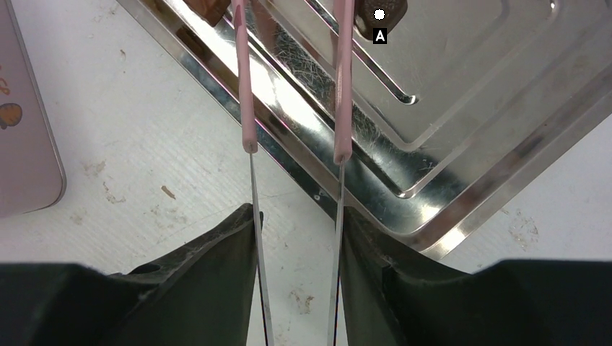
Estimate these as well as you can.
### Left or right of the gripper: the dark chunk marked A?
Right

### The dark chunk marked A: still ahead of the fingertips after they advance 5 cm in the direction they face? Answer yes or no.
Yes

